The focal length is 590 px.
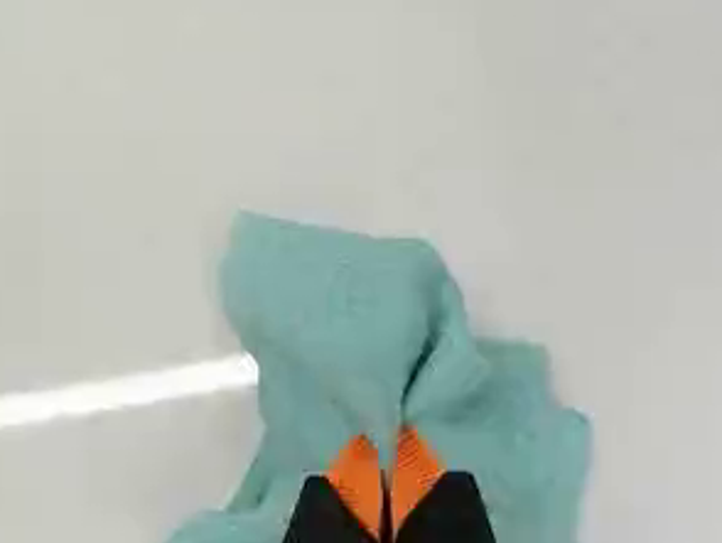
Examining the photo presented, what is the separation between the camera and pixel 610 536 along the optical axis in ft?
0.784

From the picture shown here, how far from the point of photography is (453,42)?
1.062 ft

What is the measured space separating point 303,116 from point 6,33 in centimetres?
16.4

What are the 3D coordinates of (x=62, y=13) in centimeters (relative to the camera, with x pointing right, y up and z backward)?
(-15.7, 13.4, -33.5)

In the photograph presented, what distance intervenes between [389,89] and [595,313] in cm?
15.3

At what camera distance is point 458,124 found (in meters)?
0.308

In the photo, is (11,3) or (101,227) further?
(11,3)

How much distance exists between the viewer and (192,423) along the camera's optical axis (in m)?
0.262

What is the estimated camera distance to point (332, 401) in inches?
8.34

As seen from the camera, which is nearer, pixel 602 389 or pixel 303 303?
pixel 303 303

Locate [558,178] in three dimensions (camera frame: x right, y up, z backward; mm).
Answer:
(98, 45, -296)

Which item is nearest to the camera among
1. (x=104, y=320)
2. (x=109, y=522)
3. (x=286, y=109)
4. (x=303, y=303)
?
(x=303, y=303)

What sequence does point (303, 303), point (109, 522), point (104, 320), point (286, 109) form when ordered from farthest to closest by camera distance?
point (286, 109) → point (104, 320) → point (109, 522) → point (303, 303)

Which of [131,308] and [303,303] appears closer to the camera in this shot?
[303,303]

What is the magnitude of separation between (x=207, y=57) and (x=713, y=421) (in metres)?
0.305

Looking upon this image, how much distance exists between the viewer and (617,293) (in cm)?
27.5

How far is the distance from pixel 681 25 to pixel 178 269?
28.8 centimetres

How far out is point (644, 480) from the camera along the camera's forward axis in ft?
0.807

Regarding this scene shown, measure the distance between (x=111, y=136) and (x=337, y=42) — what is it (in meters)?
0.125

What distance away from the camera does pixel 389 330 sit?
21.4cm

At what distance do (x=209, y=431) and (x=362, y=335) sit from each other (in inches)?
3.79

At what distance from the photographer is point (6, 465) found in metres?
0.257

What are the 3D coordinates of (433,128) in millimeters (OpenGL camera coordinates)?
(37, 70, -307)
